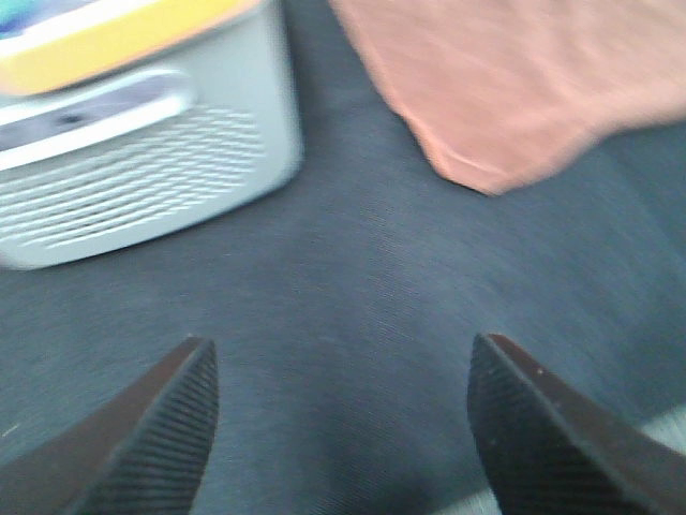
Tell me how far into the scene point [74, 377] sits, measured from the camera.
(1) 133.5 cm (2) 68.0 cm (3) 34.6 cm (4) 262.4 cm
(3)

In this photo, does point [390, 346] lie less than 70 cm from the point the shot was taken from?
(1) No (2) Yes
(2)

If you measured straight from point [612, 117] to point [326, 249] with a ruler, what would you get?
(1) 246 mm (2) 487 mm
(1)

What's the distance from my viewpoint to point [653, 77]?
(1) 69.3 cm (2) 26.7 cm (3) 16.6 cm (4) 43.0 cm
(4)

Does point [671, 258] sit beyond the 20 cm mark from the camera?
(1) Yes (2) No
(1)

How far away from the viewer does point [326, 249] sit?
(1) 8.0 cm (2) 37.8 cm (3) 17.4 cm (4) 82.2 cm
(2)

